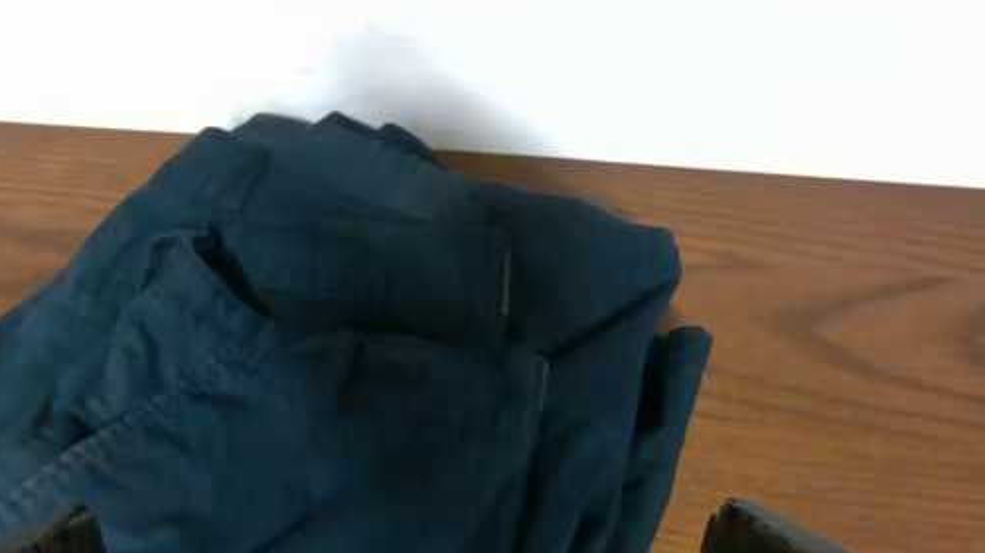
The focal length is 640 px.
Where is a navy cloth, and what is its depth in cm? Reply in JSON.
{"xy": [342, 376], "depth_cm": 29.0}
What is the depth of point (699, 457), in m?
0.328
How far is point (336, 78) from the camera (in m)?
0.356
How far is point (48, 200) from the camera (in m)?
0.401
